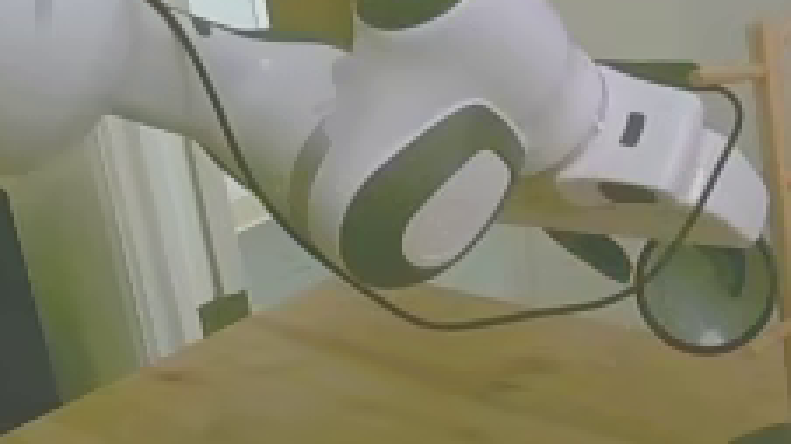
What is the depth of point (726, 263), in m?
0.869
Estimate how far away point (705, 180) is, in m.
0.764
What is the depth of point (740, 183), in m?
0.782
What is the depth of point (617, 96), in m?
0.771
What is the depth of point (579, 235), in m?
0.900
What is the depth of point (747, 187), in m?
0.788
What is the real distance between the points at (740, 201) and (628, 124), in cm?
8.1
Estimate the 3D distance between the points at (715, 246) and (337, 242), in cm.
26.3
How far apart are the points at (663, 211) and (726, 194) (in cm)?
4.6
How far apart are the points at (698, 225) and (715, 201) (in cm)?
4.0
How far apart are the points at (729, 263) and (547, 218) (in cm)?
12.0
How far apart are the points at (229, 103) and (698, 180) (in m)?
0.259
